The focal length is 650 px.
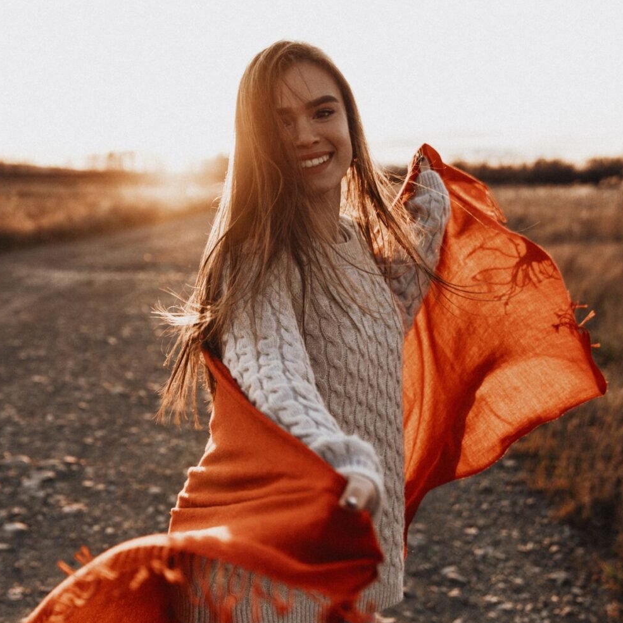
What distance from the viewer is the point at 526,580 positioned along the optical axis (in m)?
3.77

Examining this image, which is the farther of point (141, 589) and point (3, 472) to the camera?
point (3, 472)

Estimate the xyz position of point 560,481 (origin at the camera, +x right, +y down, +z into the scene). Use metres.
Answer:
(1.69, 1.16, 4.47)

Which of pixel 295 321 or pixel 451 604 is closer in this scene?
pixel 295 321

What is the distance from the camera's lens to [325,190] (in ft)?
7.23

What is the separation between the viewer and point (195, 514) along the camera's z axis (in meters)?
1.76

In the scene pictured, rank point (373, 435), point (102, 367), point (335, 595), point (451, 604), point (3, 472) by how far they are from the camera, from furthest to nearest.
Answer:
point (102, 367) > point (3, 472) > point (451, 604) > point (373, 435) > point (335, 595)

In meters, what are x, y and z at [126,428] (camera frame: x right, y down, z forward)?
(-1.56, 0.99, 5.51)

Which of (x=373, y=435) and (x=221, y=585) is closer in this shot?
(x=221, y=585)

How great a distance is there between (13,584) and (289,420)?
291 centimetres

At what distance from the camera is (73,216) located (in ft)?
53.6

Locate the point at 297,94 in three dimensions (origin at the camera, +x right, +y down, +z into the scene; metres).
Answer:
(-0.05, -0.71, 2.13)

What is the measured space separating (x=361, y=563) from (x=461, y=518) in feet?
10.9

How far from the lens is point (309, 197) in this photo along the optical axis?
217 cm

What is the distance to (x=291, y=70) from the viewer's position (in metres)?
2.13

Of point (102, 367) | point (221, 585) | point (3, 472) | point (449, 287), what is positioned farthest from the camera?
point (102, 367)

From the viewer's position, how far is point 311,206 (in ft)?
7.11

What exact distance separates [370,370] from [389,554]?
59 centimetres

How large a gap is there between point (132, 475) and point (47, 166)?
136 ft

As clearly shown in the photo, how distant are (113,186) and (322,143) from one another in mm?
34780

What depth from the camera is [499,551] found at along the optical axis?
402cm

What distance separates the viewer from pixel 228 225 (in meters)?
2.07

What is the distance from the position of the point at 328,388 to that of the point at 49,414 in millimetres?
4426
